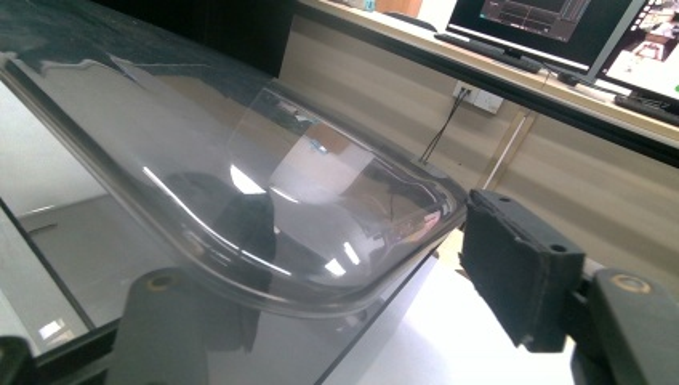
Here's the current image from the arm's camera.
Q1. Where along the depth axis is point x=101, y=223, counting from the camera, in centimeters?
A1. ~24.1 centimeters

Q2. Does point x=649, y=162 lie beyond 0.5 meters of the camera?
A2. yes

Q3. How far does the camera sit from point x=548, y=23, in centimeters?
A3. ~135.8 centimeters

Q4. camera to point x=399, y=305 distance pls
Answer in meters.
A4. ~0.251 meters

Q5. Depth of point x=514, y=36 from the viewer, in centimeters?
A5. ~143.8 centimeters

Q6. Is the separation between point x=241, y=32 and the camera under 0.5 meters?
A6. no

